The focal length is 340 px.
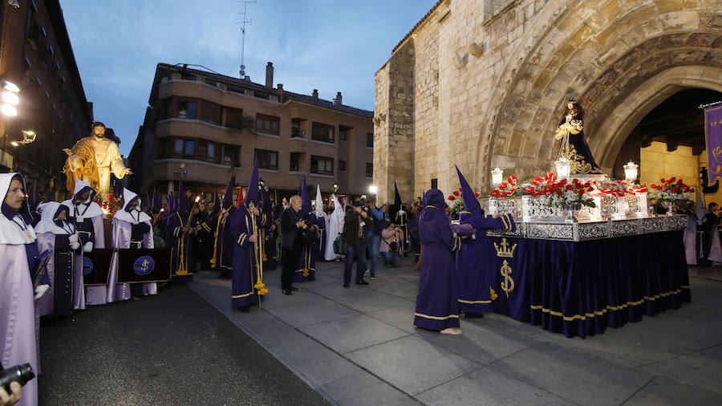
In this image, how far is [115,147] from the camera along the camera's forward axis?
783cm

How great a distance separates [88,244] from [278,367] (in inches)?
166

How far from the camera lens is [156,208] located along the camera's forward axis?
970cm

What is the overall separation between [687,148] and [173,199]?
19.2m

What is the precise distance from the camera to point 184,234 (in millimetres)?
8070

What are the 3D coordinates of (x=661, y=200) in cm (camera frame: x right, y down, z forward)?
(625, -6, 717)

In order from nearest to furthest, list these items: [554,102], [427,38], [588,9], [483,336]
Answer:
[483,336], [588,9], [554,102], [427,38]

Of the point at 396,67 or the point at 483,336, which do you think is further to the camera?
the point at 396,67

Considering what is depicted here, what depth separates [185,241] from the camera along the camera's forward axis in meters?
8.05

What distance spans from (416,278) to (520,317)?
336 cm

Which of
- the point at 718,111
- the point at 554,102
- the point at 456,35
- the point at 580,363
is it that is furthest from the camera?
the point at 456,35

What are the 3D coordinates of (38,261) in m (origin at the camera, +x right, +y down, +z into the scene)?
(-2.79, 0.50, 2.98)

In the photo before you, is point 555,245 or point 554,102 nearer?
point 555,245

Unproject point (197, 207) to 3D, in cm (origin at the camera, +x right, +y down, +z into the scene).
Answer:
(-444, 12, 937)

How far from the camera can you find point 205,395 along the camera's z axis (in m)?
3.03

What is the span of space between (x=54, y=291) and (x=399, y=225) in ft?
27.7

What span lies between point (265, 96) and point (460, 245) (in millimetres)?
28283

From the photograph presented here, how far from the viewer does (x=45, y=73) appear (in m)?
16.2

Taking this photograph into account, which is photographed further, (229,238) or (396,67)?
(396,67)

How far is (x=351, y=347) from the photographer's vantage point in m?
4.00

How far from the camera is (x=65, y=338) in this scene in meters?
4.37

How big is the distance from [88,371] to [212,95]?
2525 cm

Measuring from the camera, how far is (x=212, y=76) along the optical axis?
2723 centimetres
